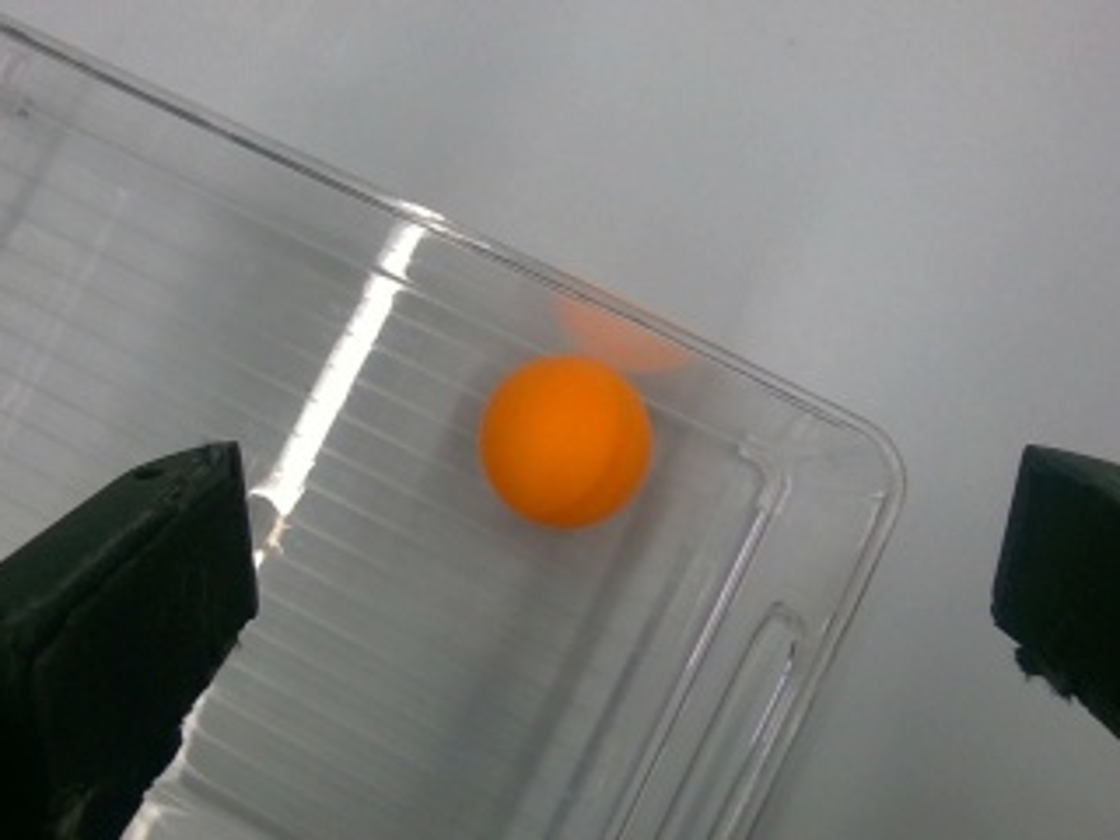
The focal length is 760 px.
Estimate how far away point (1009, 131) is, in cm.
20.8
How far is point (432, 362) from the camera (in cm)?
21.3
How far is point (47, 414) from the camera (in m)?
0.220
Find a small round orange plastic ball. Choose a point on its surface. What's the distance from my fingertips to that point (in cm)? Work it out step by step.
Where the fingertips would meet: at (621, 470), depth ≈ 11.4 cm
Small round orange plastic ball: at (565, 435), depth ≈ 16.7 cm
Ahead = object depth − fingertip depth = 16.7 − 11.4 = 5.3 cm
Right of the fingertips ≈ -0.8 cm
Down from the fingertips ≈ -0.4 cm
Straight-line distance = √(ahead² + right² + down²) = √(5.3² + (-0.8)² + (-0.4)²) = 5.4 cm
